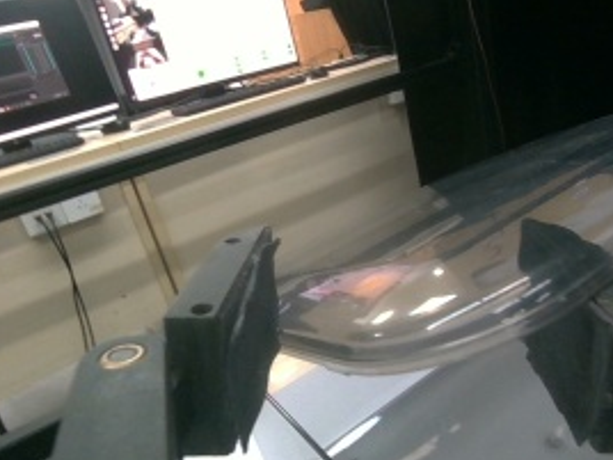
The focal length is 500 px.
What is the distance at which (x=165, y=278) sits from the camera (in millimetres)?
1409

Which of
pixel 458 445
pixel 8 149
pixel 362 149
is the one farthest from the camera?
pixel 362 149

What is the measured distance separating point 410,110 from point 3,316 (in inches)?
44.03

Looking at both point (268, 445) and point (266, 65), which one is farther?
point (266, 65)

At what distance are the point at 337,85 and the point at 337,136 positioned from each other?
34.8 cm

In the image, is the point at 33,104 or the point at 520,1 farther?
the point at 33,104

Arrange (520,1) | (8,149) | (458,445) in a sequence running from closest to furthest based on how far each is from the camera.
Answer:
(458,445)
(520,1)
(8,149)

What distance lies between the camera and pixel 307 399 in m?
0.297

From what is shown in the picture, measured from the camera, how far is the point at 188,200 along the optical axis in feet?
4.613

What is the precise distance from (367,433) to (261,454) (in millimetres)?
58

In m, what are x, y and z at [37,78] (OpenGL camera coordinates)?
(-0.747, 0.422, -1.453)

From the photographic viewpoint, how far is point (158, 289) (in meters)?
1.399

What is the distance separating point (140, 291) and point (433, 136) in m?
0.907

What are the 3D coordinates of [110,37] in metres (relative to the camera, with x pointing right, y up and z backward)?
(-0.568, 0.563, -1.506)

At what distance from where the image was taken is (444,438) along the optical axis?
24.3cm

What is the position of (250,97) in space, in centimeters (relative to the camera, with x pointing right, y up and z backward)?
(-16.6, 40.3, -153.1)

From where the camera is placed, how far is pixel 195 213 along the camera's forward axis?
1425 millimetres

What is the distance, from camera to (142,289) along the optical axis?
1.371 metres

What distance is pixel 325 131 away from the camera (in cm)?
158.5

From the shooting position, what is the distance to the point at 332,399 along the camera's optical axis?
0.954 feet

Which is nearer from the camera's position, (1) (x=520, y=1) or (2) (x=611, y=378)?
(2) (x=611, y=378)

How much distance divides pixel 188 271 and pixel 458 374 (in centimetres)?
123.9

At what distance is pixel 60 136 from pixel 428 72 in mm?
1061
